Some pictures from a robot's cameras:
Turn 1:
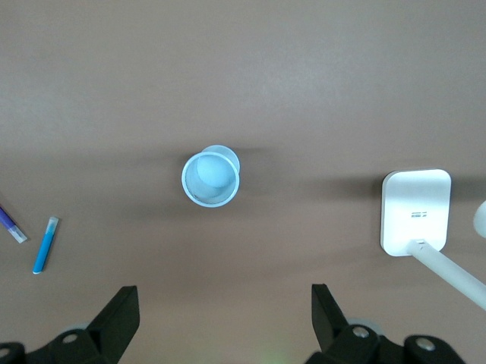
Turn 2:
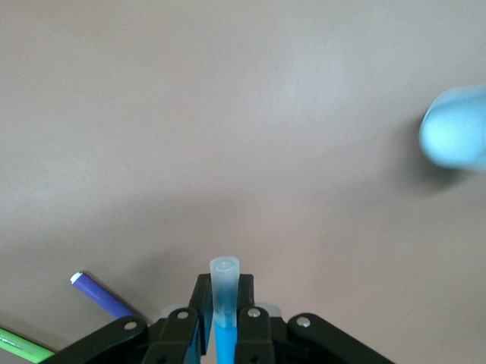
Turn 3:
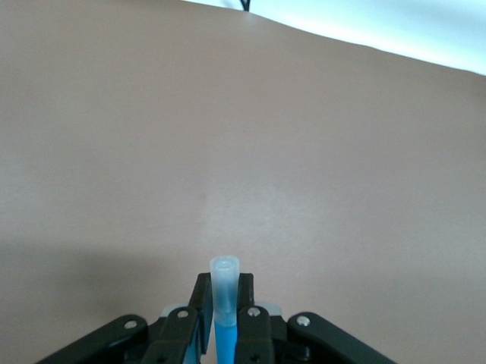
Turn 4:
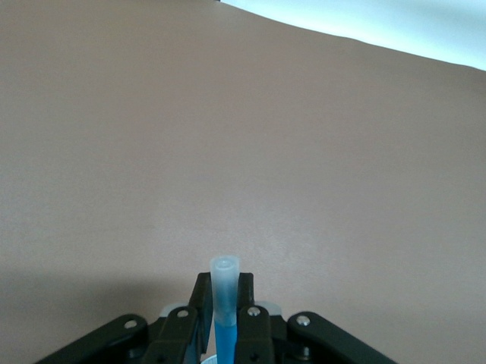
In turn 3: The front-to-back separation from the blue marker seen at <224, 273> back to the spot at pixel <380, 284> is 9.9 inches.
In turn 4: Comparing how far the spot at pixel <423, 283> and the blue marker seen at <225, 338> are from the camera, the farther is the spot at pixel <423, 283>.
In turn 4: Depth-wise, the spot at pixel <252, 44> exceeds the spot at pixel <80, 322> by 4.6 inches.
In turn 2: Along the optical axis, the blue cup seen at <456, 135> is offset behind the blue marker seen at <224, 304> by 5.4 inches.
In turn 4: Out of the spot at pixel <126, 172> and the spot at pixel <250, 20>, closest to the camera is the spot at pixel <126, 172>.
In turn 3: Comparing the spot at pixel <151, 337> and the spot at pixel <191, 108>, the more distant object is the spot at pixel <191, 108>.
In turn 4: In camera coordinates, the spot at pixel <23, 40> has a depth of 13.4 inches.
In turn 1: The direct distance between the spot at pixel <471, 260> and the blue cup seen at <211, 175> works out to 21.4 inches.
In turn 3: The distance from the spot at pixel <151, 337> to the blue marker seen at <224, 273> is 1.9 inches.
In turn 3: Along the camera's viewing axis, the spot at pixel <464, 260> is 17.0 inches out.
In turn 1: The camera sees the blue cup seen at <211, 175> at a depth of 21.2 inches.
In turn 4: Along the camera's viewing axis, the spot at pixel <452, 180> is 15.2 inches out.
